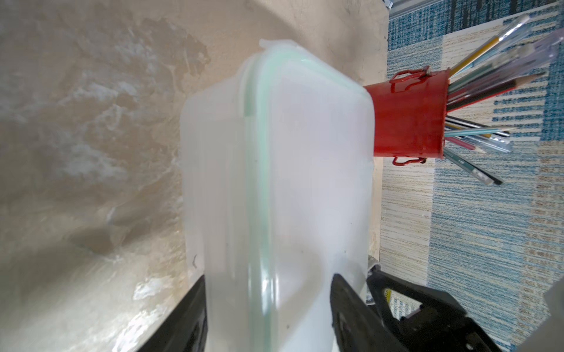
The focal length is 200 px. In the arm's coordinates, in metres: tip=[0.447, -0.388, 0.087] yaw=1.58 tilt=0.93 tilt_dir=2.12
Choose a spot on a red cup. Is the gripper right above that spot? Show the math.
Red cup: pixel (409, 116)
Going straight down, the gripper lands at: (272, 282)
Error right in the picture ~ 0.185 m
Error up in the picture ~ 0.099 m
Picture right, in the arm's axes = (cos(yaw), sin(yaw)) = (cos(1.58), sin(1.58)) = (-0.009, 1.000)
Picture up, in the arm's axes = (-sin(yaw), cos(yaw)) = (-1.000, -0.009)
Move = error right * picture right + error up * picture up = 0.185 * (-0.009, 1.000) + 0.099 * (-1.000, -0.009) = (-0.101, 0.184) m
Goal = tip + move = (0.447, -0.388) + (-0.101, 0.184) = (0.346, -0.204) m
Distance to move = sqrt((-0.101)**2 + 0.184**2) = 0.210 m
Lined up (within 0.02 m)? 0.210 >= 0.02, so no
